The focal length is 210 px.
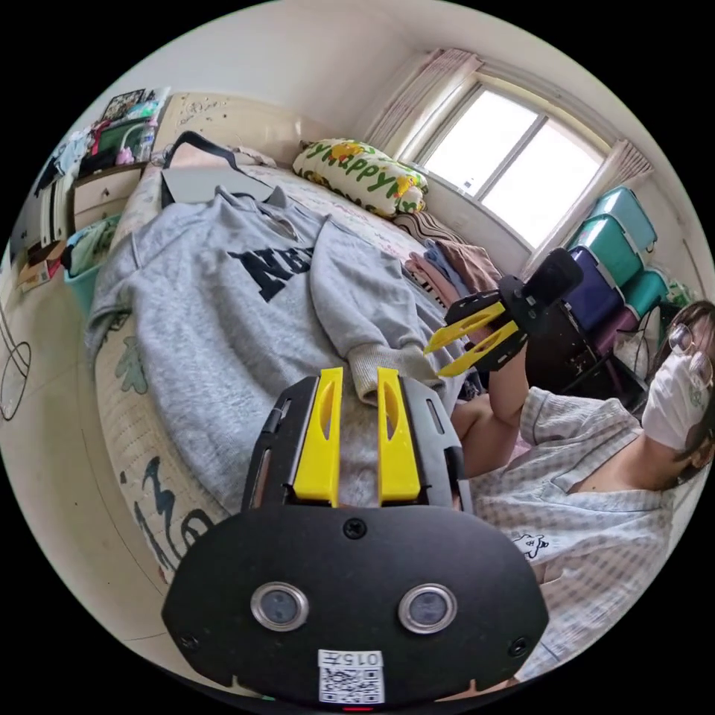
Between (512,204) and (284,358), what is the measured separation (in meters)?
2.17

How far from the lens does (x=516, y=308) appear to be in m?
0.19

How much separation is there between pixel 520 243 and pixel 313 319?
1.85 meters

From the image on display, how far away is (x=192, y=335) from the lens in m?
0.16

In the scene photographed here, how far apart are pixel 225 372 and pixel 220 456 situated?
0.246ft

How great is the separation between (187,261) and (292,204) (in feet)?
1.34

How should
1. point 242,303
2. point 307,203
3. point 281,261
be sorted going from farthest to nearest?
point 307,203 → point 281,261 → point 242,303

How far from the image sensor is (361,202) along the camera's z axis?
48.70 inches

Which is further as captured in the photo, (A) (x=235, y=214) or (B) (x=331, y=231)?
(B) (x=331, y=231)

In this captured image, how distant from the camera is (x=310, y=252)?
0.36 metres

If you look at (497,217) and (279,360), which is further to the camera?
(497,217)

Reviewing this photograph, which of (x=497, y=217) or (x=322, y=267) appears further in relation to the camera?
(x=497, y=217)

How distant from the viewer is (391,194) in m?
1.14

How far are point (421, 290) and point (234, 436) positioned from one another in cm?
57.6

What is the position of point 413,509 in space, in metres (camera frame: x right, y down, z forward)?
(0.016, 0.041, 0.050)

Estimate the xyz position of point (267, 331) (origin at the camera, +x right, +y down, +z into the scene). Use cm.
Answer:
(-9.4, -3.4, 20.0)

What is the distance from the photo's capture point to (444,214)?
55.44 inches

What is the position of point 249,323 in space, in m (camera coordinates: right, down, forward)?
(-0.113, -0.042, 0.196)

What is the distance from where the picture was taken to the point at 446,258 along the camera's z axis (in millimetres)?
591

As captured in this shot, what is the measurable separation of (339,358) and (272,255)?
21.7 centimetres

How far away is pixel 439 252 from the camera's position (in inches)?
23.28

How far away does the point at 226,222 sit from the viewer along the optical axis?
0.30 metres

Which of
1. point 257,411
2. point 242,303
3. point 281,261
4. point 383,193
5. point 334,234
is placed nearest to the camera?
point 257,411
